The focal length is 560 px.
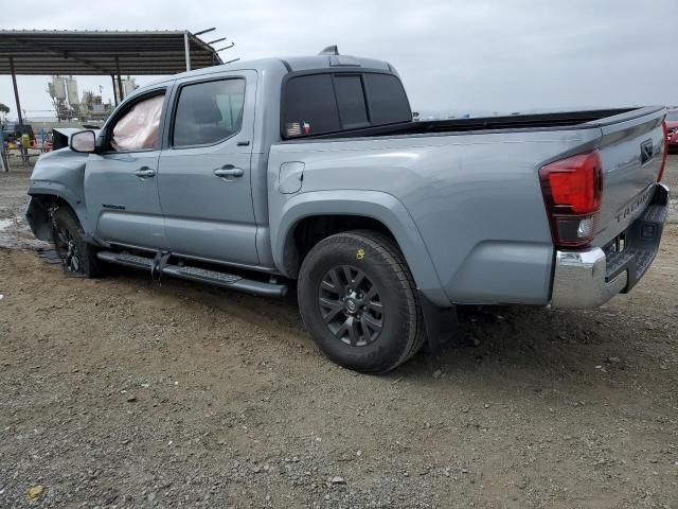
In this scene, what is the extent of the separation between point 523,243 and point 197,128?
2606 mm

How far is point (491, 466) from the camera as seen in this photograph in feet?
8.49

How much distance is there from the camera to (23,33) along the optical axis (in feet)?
47.0

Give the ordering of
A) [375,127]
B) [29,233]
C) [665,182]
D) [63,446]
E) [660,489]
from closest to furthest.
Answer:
[660,489] < [63,446] < [375,127] < [29,233] < [665,182]

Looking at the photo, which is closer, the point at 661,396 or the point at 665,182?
the point at 661,396

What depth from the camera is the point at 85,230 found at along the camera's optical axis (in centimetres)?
541

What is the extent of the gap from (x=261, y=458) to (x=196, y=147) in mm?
2332

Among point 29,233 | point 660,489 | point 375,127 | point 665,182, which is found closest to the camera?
point 660,489

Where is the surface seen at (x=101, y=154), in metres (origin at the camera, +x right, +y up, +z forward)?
(-2.12, 0.89, 4.97)

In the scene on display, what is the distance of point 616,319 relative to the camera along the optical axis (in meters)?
4.18

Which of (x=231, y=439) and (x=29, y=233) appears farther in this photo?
(x=29, y=233)

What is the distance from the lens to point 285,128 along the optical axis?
3.72 metres

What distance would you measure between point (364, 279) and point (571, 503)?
155 cm

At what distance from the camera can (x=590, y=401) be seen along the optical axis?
308 cm

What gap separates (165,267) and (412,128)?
7.69 ft

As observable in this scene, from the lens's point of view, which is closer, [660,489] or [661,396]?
[660,489]

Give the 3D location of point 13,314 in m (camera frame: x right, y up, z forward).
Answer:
(-2.76, -0.51, 4.73)

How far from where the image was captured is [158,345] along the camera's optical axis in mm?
4059

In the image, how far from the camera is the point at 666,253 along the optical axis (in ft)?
19.5

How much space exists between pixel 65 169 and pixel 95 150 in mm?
725

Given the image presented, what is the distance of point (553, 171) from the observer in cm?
248

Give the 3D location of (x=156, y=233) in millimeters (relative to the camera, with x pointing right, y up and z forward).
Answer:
(-1503, 170, 4586)

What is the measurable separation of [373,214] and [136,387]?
1.81m
